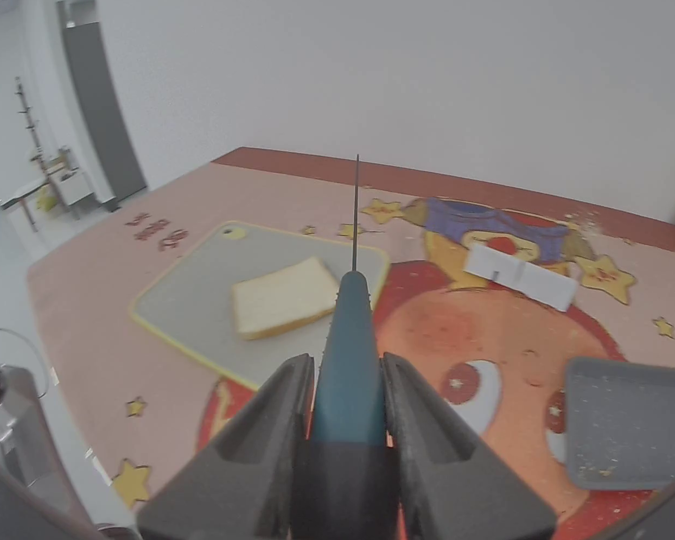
**Say the depth of the point at (555, 315).**
8.6 in

**Say the depth of the point at (217, 280).**
11.2 in

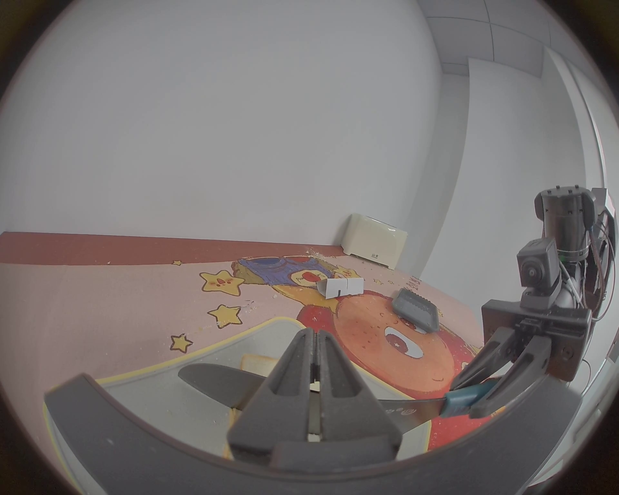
**Say the depth of the point at (166, 344).**
3.9 in

**Say the depth of the point at (221, 338).**
5.2 in

